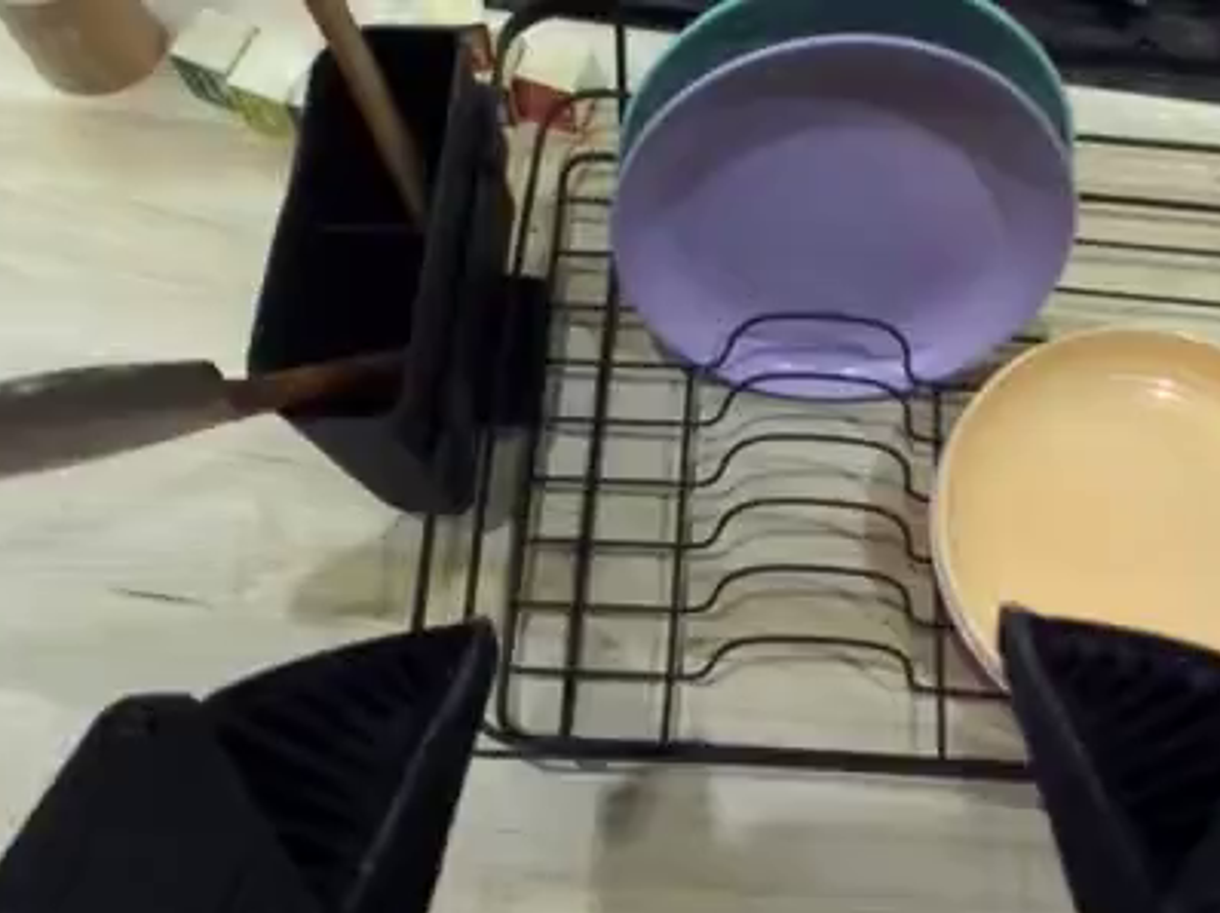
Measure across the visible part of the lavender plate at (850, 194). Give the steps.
Real size ≈ 17.3 cm
Opposite edges: (614, 215), (1074, 215)
Size in pixels = 1074 - 614 = 460 px
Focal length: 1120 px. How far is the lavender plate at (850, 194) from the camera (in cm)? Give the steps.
Depth = focal length × real size / size in pixels = 1120 × 17.3 / 460 = 42.1 cm
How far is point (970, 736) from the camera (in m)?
0.459
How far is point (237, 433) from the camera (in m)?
0.483
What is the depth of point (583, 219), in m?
0.528
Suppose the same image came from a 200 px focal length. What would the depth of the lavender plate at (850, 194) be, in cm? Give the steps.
Depth = focal length × real size / size in pixels = 200 × 17.3 / 460 = 7.5 cm
